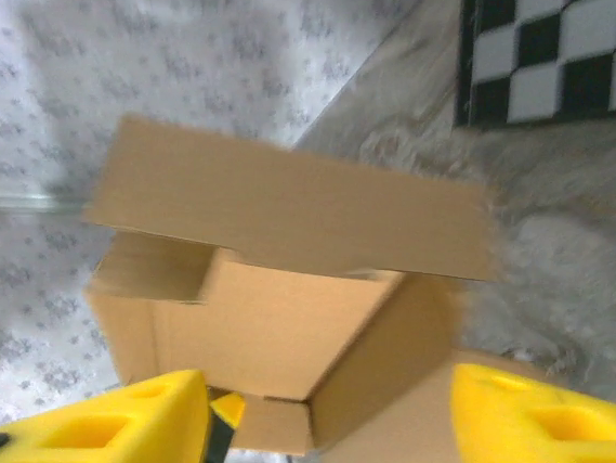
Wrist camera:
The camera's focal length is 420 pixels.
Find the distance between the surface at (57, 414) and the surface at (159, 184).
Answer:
About 8.8 cm
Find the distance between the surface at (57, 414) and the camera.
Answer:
About 7.2 cm
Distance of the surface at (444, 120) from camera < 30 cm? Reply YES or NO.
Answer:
NO
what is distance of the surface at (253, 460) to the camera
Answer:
About 77.2 cm
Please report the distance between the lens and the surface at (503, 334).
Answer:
About 39.8 cm
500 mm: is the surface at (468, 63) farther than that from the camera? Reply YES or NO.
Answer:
NO
